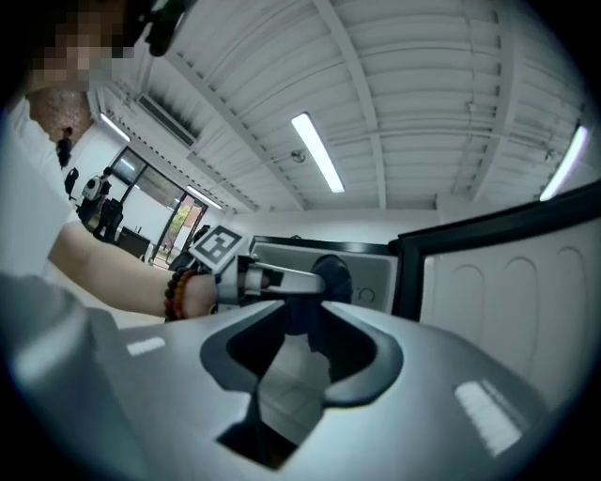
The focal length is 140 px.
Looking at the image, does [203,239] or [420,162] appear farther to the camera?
[420,162]

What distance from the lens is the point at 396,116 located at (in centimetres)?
107.6

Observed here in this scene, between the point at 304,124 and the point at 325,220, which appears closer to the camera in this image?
the point at 304,124

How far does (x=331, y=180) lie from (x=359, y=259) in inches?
70.54

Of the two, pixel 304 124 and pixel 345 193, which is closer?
pixel 304 124

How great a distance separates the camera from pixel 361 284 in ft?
1.315

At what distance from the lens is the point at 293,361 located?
1.253ft

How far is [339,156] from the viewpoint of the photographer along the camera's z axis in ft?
6.142

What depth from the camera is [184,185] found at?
366.0 centimetres

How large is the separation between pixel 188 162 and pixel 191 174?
0.994 m

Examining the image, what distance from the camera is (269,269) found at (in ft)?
0.566

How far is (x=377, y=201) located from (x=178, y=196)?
5629mm

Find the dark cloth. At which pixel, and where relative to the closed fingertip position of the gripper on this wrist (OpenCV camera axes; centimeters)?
[331, 273], offset (4.6, 0.0, 7.3)

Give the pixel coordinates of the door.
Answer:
(507, 291)

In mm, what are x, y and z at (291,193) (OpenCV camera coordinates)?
(-225, -838, 2947)

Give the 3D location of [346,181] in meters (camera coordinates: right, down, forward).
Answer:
(0.755, -0.886, 2.297)

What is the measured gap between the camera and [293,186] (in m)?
2.918

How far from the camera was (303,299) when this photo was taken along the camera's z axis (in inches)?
6.83

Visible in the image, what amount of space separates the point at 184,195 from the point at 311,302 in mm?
5495
